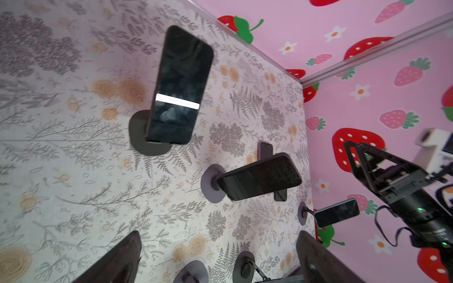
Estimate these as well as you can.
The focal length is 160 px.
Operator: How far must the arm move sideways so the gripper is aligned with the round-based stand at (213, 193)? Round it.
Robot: 2 centimeters to the left.
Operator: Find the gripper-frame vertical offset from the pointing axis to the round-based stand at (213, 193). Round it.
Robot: 17 centimeters down.
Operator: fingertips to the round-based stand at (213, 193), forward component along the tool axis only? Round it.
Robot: Roughly 22 centimeters.
